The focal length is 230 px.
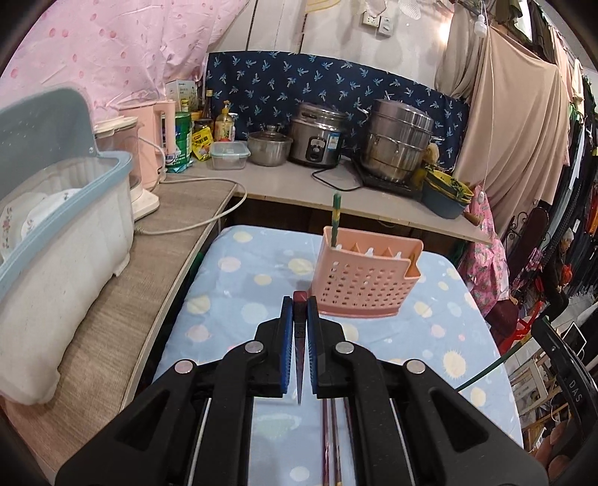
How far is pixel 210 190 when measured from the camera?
1.904ft

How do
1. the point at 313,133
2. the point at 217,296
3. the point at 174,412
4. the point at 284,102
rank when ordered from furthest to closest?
1. the point at 284,102
2. the point at 313,133
3. the point at 217,296
4. the point at 174,412

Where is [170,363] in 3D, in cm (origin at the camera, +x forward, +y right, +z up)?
(27.2, -19.6, -18.2)

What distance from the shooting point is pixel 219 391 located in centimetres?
5.2

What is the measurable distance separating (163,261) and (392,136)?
840mm

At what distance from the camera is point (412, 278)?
35.9 cm

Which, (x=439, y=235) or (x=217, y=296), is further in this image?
(x=439, y=235)

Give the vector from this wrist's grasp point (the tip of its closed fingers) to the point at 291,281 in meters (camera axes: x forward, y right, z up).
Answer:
(0.328, -0.017, -0.044)

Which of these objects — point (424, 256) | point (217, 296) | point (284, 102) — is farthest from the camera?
point (284, 102)

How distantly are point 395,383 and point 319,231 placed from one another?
0.801 metres

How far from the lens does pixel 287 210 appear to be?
0.819 meters

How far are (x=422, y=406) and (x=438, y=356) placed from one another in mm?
415

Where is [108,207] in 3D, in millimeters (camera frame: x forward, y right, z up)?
(222, -251, 45)

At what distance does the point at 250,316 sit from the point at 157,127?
0.528 meters

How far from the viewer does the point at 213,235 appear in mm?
561

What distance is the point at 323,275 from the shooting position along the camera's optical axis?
0.359 m

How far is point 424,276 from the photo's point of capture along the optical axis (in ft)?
1.751

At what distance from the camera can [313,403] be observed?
10.52 inches

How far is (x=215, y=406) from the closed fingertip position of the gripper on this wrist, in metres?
0.088

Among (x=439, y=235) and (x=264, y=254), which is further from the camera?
(x=439, y=235)

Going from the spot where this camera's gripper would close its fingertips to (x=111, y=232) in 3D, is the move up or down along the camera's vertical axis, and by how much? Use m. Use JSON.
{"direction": "up", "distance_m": 0.048}

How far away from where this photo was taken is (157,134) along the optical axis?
0.479 meters

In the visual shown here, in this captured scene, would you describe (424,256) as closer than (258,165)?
Yes

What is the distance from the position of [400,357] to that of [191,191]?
62.1 cm

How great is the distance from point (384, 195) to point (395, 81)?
2.148ft

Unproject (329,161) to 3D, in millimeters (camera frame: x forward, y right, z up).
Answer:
(939, 128, 347)

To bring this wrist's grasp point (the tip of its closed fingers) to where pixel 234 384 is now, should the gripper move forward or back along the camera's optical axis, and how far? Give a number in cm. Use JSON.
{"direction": "back", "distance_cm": 7.4}
